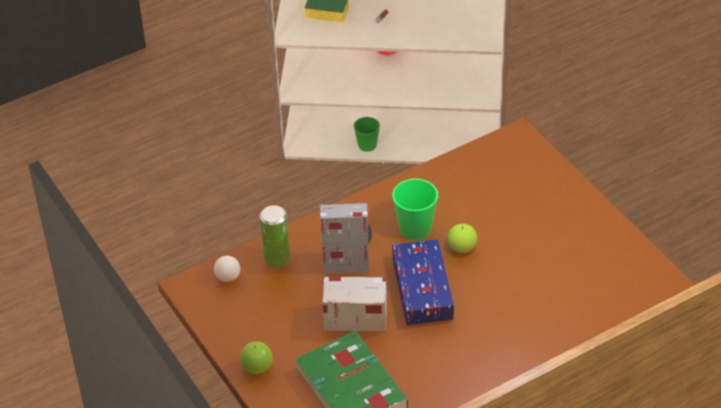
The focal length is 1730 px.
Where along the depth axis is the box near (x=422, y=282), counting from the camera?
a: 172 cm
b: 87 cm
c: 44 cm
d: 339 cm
d
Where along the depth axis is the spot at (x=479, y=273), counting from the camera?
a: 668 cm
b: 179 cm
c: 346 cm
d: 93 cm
c
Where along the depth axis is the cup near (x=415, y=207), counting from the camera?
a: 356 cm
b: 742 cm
a
